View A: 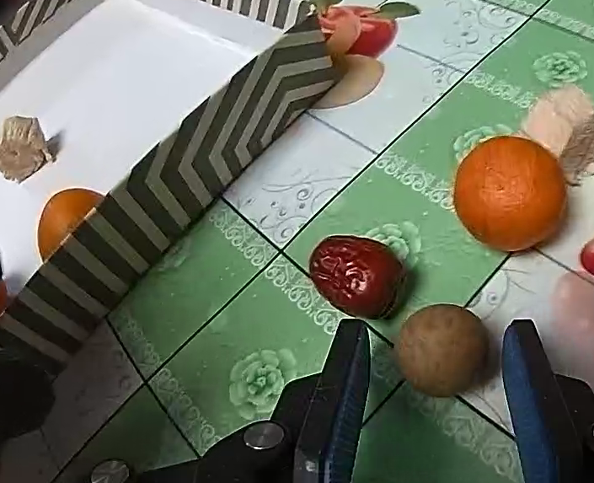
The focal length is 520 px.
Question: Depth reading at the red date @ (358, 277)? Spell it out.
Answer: one hundred thirty millimetres

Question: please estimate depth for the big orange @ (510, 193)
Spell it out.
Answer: one hundred twenty millimetres

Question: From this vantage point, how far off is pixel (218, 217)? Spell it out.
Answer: one hundred eighty-three millimetres

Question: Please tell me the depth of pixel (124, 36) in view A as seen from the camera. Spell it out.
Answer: two hundred seventy-seven millimetres

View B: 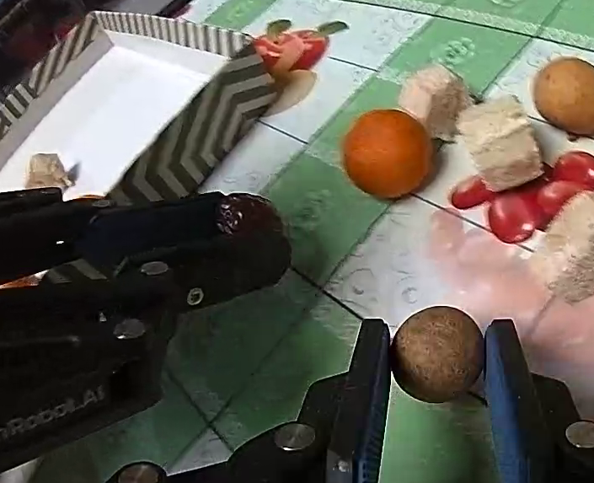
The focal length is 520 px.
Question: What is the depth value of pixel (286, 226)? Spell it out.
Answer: two hundred one millimetres

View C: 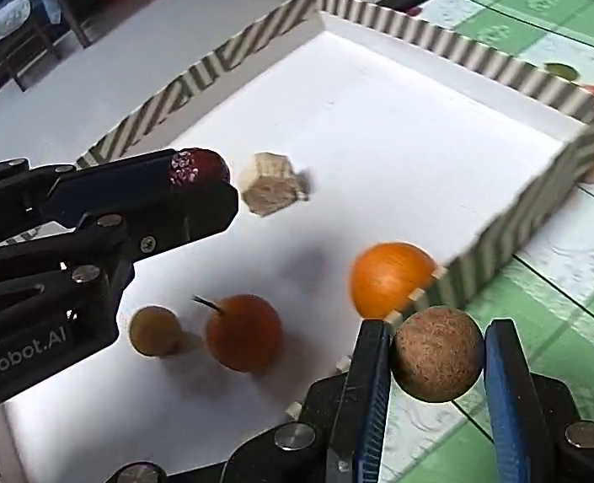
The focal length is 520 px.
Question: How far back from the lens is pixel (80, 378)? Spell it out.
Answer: two hundred fifty-one millimetres

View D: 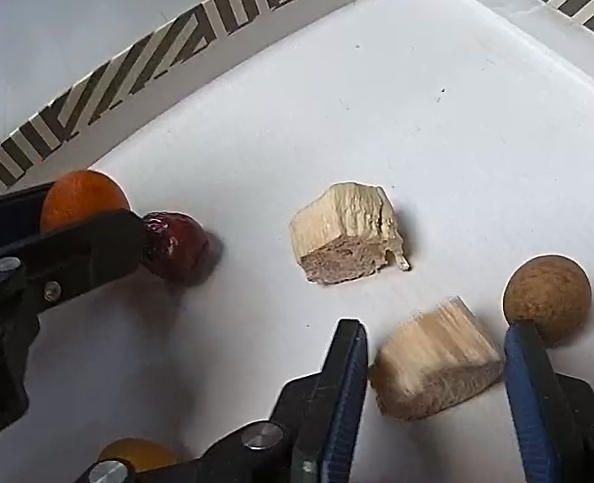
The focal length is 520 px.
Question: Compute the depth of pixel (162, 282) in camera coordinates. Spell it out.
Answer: one hundred sixty-nine millimetres

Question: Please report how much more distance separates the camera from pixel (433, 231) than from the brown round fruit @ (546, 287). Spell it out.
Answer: thirty-eight millimetres

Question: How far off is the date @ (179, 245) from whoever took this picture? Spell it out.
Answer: one hundred fifty-five millimetres

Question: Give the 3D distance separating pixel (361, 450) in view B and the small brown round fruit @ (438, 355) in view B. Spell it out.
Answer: thirty-five millimetres

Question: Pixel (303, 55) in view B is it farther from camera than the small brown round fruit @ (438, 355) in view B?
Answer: yes

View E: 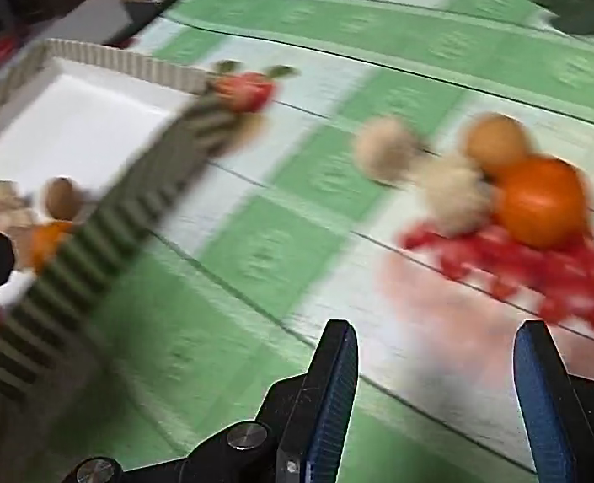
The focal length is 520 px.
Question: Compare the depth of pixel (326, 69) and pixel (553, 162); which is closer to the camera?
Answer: pixel (553, 162)

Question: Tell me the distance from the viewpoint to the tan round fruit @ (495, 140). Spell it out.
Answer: one hundred seventy-five millimetres

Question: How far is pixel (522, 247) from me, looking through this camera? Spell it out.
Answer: one hundred seventy-one millimetres

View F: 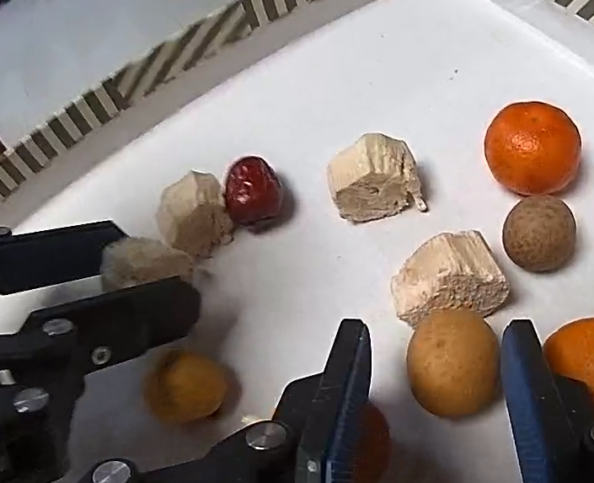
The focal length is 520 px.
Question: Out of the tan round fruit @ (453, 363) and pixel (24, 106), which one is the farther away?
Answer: pixel (24, 106)

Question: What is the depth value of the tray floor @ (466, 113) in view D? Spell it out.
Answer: one hundred seventy millimetres

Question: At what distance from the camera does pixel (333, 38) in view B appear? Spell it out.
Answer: two hundred sixty-four millimetres

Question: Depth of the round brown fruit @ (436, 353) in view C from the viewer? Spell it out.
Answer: one hundred eight millimetres

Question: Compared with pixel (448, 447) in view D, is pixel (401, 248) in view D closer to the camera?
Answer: no

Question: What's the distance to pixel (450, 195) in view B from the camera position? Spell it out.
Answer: one hundred seventy-one millimetres

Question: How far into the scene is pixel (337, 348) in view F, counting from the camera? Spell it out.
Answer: one hundred nine millimetres

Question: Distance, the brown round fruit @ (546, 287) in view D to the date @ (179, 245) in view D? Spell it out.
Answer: one hundred four millimetres

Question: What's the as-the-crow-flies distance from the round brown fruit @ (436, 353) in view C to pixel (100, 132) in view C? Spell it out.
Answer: two thousand four hundred twenty-six millimetres

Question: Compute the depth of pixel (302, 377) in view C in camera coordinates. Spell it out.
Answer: two hundred two millimetres

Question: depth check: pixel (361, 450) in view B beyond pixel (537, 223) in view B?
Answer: no

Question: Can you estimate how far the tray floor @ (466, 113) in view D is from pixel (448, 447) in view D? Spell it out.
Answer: one hundred twelve millimetres

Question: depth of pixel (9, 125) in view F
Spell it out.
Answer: two thousand one hundred one millimetres

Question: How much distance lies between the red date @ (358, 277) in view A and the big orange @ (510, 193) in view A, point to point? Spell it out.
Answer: forty-three millimetres

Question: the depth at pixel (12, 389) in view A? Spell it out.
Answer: ninety millimetres

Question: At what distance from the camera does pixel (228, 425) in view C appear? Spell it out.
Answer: two hundred two millimetres

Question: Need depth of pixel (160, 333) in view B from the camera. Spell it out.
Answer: one hundred fifteen millimetres

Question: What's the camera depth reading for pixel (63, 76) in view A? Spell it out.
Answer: two hundred seventy-eight millimetres

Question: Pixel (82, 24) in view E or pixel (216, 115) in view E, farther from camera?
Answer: pixel (82, 24) in view E

